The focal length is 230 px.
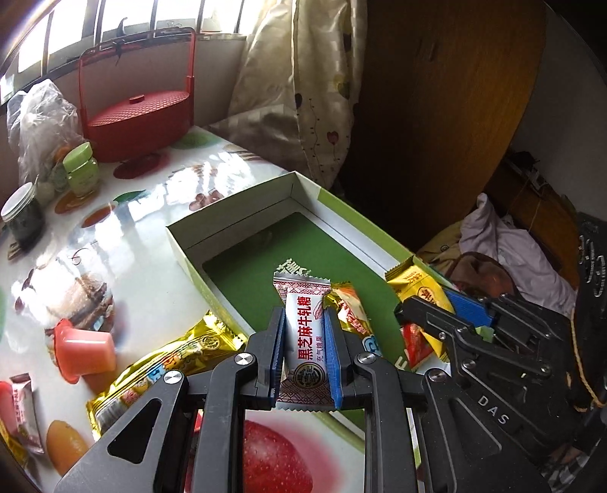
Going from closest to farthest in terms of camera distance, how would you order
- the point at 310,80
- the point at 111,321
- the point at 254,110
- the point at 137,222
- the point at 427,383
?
the point at 427,383 → the point at 111,321 → the point at 137,222 → the point at 310,80 → the point at 254,110

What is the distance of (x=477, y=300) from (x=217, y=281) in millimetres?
198

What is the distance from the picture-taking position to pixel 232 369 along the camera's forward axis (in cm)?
7.2

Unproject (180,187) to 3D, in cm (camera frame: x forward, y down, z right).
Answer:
(25.0, -8.2, -14.8)

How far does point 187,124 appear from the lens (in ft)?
1.179

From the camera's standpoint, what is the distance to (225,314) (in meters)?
0.133

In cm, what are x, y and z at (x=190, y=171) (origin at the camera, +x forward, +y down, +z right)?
(27.4, -11.1, -14.9)

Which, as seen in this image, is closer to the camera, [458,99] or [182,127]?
[182,127]

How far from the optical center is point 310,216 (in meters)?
0.247

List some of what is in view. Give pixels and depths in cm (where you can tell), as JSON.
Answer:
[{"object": "plastic bag", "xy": [42, 121]}, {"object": "red packet", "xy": [415, 341], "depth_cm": 15.9}, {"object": "red lidded basket", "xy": [137, 121], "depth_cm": 24.8}, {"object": "pink jelly cup", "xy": [84, 349]}, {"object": "long gold snack bar", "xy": [159, 368], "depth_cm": 10.8}]

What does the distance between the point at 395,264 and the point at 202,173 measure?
25.9 centimetres

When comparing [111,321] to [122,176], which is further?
[122,176]

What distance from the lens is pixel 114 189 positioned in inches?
9.05

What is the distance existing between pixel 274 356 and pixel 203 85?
0.700 m

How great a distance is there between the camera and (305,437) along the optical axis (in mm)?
117

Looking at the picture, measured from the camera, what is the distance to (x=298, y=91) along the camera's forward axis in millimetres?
490

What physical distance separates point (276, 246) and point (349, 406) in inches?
6.42

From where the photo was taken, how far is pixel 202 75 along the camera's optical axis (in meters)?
0.457
